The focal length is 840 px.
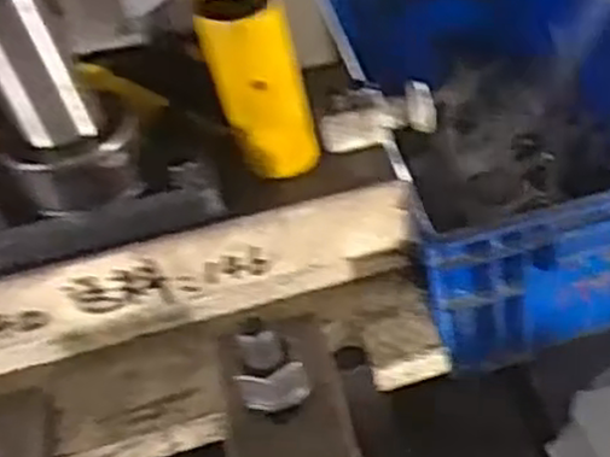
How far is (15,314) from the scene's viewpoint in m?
0.638

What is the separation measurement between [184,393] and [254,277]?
0.103 metres

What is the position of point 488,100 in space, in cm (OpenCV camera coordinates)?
(21.4, -14.8, 97.4)

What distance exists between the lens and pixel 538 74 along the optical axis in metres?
0.974

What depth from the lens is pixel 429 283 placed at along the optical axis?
68.8cm

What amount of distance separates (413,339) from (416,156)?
0.356m

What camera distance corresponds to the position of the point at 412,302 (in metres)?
0.700

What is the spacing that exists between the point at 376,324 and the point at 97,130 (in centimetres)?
24.0

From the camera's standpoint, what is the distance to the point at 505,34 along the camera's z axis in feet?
3.323

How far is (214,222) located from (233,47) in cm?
11.9

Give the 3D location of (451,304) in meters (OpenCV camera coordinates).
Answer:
(0.125, 0.064, 0.709)

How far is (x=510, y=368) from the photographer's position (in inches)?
29.84

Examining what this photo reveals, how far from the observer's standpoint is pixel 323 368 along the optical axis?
61.1 cm

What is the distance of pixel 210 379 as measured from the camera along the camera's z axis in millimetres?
653

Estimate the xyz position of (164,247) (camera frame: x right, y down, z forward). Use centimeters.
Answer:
(-9.0, 1.6, 63.2)

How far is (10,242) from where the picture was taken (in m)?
0.629
